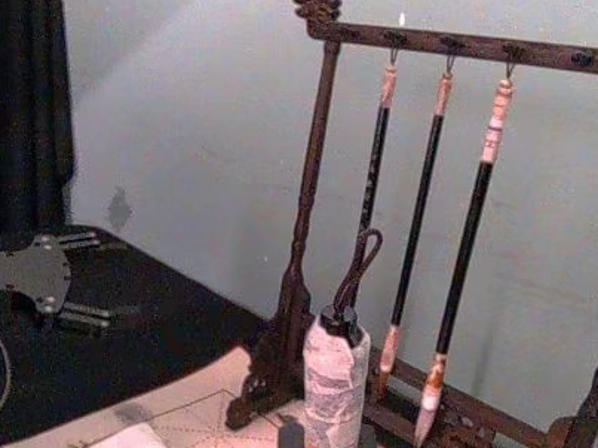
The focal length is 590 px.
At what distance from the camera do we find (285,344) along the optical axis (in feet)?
1.680

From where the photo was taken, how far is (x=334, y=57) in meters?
0.458

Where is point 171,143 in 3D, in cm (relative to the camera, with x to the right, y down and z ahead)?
(-17.8, -11.2, 82.4)

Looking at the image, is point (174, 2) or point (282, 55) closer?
point (282, 55)

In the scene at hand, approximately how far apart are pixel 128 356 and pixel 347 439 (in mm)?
527

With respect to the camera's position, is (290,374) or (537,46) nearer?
(537,46)

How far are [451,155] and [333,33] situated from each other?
16.3cm

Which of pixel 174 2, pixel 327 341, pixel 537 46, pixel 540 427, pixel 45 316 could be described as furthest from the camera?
pixel 174 2

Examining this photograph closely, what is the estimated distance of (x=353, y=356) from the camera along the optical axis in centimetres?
11.4

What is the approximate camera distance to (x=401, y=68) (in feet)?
1.821

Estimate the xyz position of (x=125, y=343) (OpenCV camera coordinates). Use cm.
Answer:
(-19.0, 13.1, 63.3)

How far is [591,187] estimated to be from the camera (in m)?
0.452

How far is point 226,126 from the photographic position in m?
0.739

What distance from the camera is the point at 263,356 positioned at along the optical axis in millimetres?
509

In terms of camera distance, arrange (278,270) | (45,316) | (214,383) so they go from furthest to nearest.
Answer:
(278,270), (214,383), (45,316)

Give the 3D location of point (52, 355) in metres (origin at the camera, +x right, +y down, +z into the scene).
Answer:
(-0.254, 0.136, 0.594)

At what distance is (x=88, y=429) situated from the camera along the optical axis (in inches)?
19.11

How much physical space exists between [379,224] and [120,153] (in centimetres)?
49.4

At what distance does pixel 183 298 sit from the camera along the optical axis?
2.485ft

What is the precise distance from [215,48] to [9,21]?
16.35 inches

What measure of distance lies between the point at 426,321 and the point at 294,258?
16.4 cm

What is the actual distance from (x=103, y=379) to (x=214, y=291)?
258 mm

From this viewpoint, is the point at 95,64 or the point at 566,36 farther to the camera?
the point at 95,64
